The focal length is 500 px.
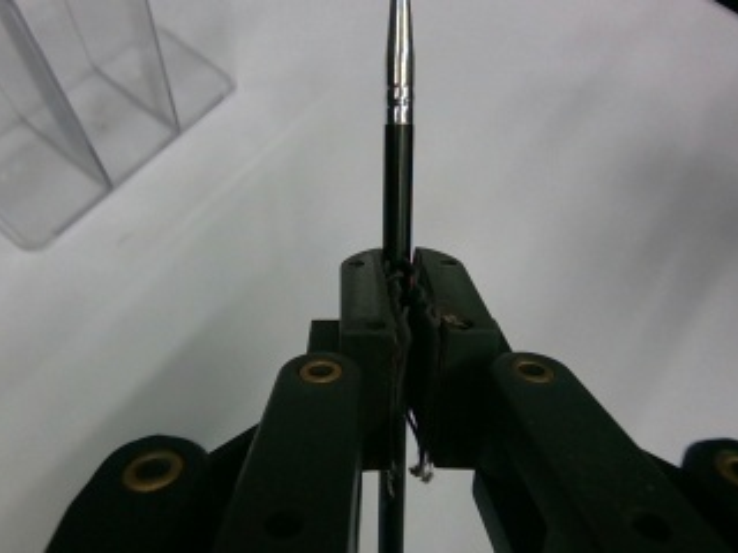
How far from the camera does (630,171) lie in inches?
10.82

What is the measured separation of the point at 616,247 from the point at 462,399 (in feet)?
0.680

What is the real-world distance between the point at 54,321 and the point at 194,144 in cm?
10.1

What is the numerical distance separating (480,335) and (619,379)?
0.588ft

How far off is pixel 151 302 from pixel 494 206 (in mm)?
166

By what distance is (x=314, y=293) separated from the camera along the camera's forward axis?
217 millimetres

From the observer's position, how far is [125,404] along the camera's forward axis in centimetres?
18.7

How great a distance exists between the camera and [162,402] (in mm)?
189

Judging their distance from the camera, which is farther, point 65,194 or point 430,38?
point 430,38

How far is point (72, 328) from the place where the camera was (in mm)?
193

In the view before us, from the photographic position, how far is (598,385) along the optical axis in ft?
0.733

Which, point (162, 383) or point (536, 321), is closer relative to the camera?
point (162, 383)

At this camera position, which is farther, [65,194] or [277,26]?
[277,26]

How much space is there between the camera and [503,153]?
0.265 metres

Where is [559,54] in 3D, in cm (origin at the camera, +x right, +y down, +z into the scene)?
(11.3, -13.3, 30.2)

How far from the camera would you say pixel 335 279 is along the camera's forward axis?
22.1 cm

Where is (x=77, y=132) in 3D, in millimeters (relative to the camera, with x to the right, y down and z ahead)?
(-107, -53, 179)

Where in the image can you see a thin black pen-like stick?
(397, 173)
